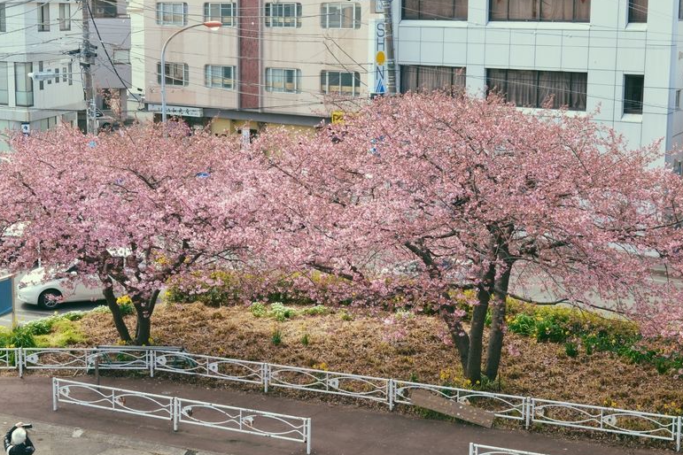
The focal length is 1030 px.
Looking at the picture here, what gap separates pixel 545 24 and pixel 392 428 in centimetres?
2342

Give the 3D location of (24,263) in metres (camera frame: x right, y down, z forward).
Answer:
(-6.50, 0.73, 21.26)

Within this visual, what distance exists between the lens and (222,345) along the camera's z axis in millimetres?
23187

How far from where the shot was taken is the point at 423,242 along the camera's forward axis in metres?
18.9

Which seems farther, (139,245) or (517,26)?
(517,26)

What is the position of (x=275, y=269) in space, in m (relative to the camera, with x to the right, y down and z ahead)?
(-1.25, 0.80, 19.78)

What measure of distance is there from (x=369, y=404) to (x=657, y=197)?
21.7 feet

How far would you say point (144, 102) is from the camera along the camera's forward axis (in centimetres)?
5723

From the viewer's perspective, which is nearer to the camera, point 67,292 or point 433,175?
point 433,175

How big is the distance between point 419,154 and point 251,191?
3.76 meters

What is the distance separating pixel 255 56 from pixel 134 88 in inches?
968

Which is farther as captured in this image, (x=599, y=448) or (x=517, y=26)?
(x=517, y=26)

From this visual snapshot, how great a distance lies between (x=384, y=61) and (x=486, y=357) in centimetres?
2116

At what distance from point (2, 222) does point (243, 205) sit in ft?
16.7

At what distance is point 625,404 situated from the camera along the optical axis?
1916 centimetres

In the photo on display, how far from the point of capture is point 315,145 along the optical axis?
2064 cm

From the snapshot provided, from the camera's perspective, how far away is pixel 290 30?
5037cm

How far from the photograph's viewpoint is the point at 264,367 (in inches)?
802

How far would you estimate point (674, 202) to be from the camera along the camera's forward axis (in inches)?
738

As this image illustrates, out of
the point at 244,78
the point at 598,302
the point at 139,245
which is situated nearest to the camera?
the point at 139,245

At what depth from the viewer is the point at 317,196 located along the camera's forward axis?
19801 mm

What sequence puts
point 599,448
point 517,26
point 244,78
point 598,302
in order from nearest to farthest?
point 599,448 < point 598,302 < point 517,26 < point 244,78

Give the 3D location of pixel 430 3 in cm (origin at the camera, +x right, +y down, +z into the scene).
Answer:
(355, -888, 4085)
